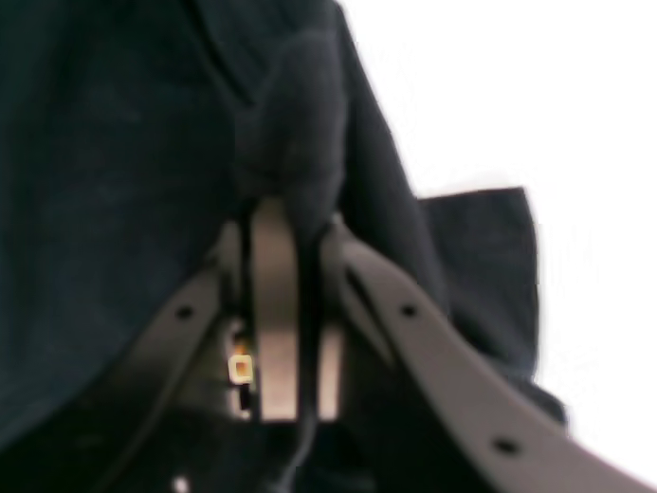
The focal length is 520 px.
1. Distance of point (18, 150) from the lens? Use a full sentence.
Measured from the camera, point (18, 150) is 0.153 m away.
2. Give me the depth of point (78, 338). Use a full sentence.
The distance between the lens and point (78, 338) is 0.158 m.
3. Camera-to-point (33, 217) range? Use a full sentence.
In this image, the depth of point (33, 217) is roughly 0.155 m.
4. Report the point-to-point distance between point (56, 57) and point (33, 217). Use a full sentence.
The distance from point (56, 57) to point (33, 217) is 0.049 m.
